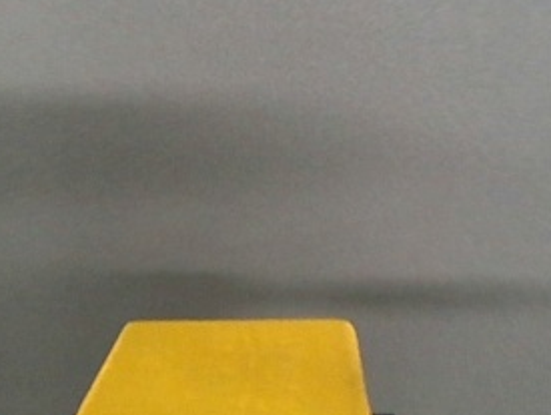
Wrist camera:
**Question:** How far off is pixel 493,79 from whoever took this picture, in centimetres? No need to be exact.
**Answer:** 22

**Question:** Please give distance of pixel 95,197 from pixel 303,269. I need it in centimetres. No need to be exact.
**Answer:** 7

**Question:** What's the camera depth reading for pixel 115,385, in centimetres? No need to be exact.
**Answer:** 14

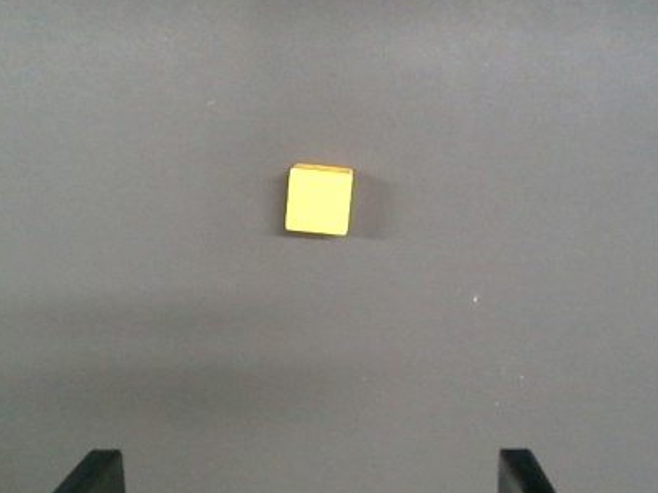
**Question:** How far off is pixel 40,297 from whoever took this picture, in centimetres? No need to be exact.
**Answer:** 58

**Question:** Please give distance of pixel 40,297 from pixel 614,436. I need it in centimetres. No need to be exact.
**Answer:** 55

**Question:** What's the camera depth reading for pixel 404,183, in centimetres? No need to be exact.
**Answer:** 55

